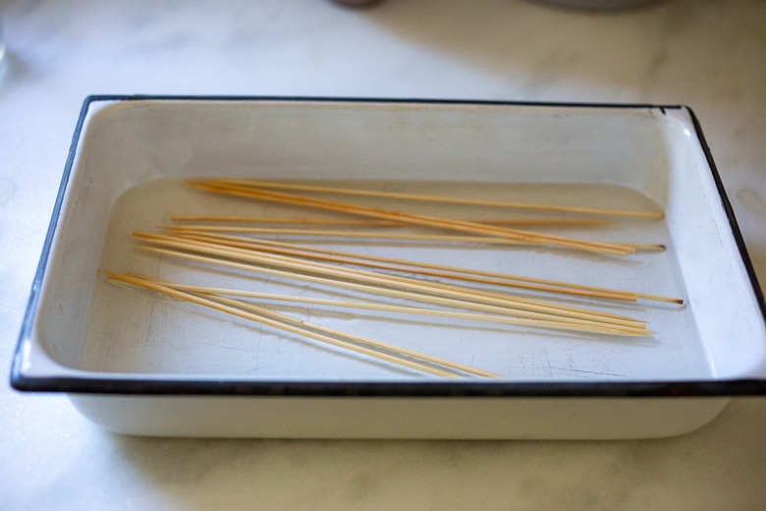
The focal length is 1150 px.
Input: What's your best estimate of how long the wooden skewer at pixel 375,308 is?
1) 15 in 2) 9 in
Output: 2
Input: In this picture, how far from the camera is the wooden skewer at pixel 375,308?
1) 39 in 2) 21 in
Output: 2
